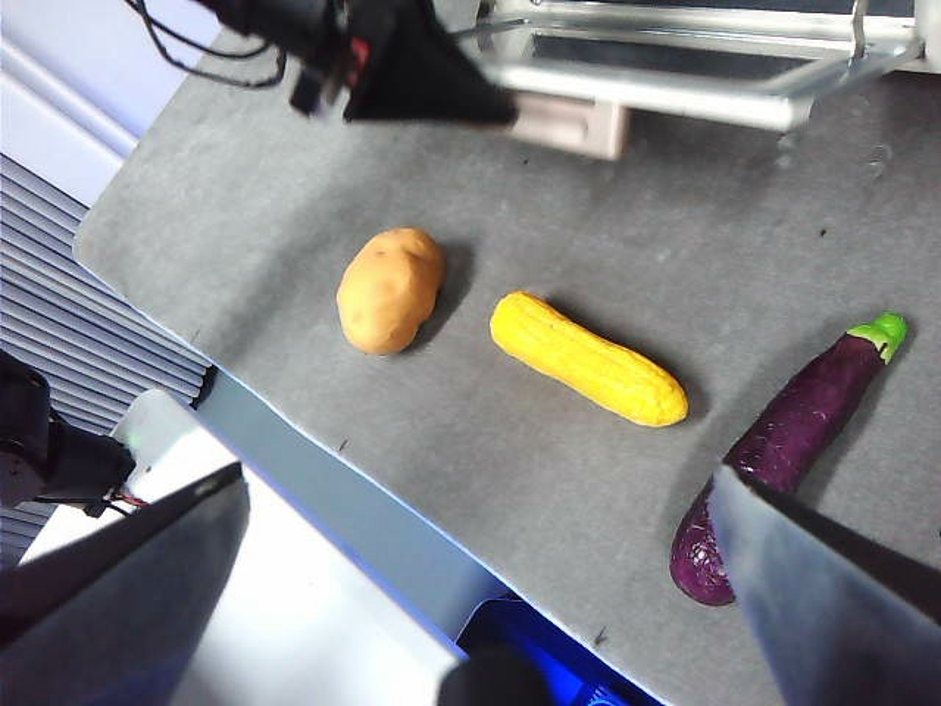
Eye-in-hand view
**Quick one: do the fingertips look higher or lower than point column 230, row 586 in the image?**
Higher.

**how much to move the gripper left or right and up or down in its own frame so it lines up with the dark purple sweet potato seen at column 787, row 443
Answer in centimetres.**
Right by 13.7 cm, down by 7.5 cm.

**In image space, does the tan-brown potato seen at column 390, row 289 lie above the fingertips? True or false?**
True.

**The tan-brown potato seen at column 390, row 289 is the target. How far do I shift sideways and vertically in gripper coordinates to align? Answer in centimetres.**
Left by 5.9 cm, down by 4.6 cm.

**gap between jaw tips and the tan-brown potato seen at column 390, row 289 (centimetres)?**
31.2 cm.

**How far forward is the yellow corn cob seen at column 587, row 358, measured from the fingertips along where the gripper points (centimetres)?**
21.9 cm.

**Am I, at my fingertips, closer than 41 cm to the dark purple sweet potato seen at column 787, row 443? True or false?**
True.

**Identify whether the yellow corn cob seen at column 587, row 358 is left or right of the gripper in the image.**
Right.

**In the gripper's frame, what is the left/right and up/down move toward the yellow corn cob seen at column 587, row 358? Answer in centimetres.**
Right by 5.8 cm, down by 6.2 cm.

